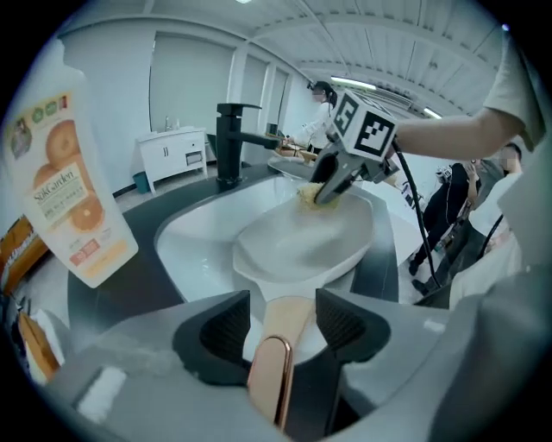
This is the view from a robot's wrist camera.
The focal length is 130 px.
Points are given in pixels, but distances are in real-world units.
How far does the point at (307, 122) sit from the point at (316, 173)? About 515.6 centimeters apart.
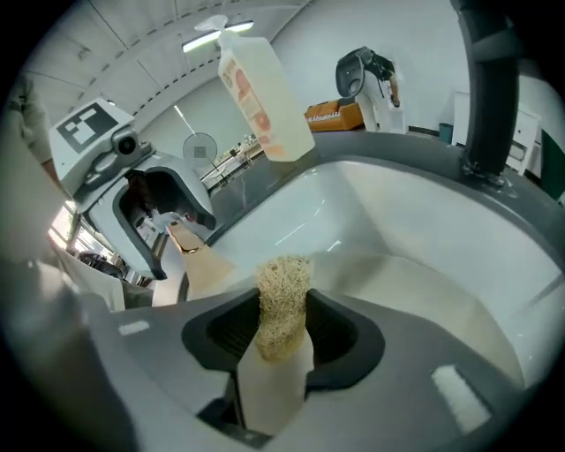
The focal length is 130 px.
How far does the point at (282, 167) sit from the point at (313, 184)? About 7.3 centimeters apart.
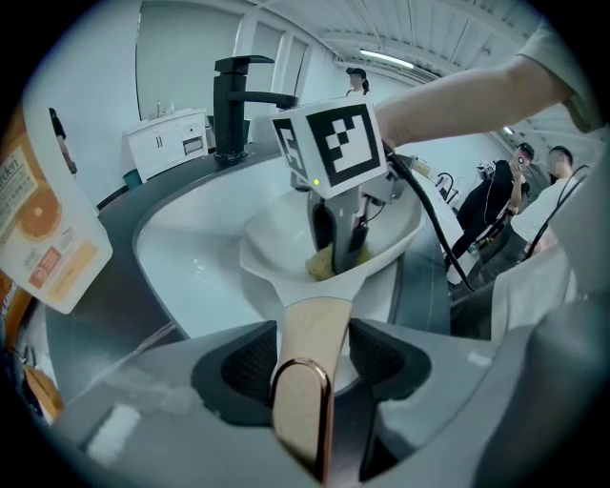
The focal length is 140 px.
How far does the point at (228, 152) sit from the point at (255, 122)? About 91.8 centimeters apart.
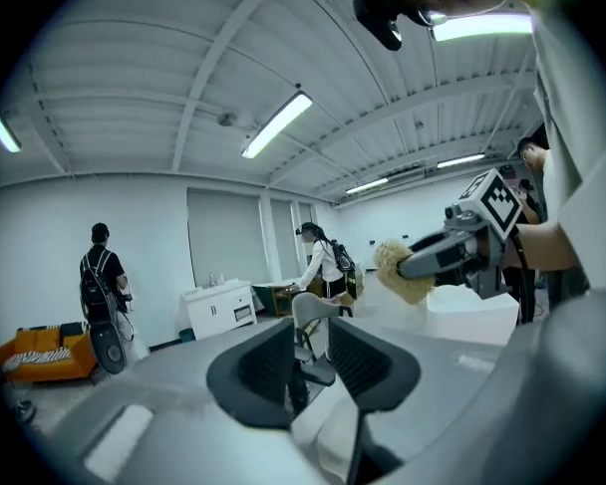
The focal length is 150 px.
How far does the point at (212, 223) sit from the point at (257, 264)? About 121.3 centimeters apart.
